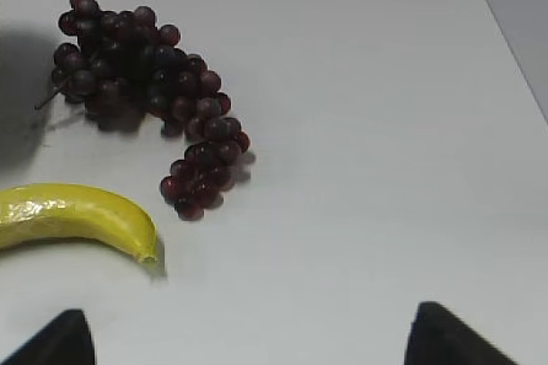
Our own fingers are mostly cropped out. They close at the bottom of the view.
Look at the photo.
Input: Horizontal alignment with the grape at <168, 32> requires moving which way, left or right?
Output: left
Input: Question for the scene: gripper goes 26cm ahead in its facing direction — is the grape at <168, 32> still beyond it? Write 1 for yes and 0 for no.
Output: 1
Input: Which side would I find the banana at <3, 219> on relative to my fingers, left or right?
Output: left
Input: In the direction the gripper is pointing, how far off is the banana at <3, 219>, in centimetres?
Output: 26.5
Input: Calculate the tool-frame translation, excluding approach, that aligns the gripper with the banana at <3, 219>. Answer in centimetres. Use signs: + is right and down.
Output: [-15.8, 8.2]
